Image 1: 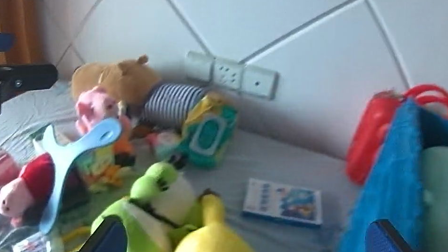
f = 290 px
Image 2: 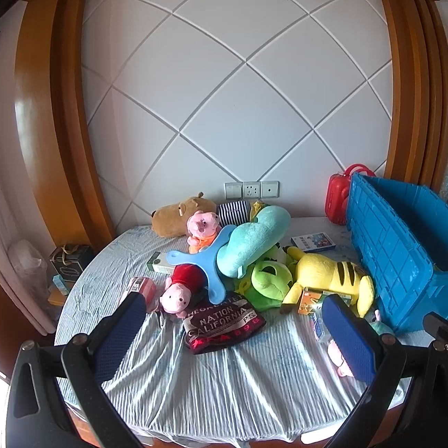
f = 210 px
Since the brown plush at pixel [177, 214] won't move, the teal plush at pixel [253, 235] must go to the left in the image to meet it.
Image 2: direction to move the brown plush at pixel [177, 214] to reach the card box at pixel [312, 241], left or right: right
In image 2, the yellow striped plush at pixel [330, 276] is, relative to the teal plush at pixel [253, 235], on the right.
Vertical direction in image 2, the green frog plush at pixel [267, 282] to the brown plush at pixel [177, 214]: up.
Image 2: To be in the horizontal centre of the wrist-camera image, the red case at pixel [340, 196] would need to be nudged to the left.
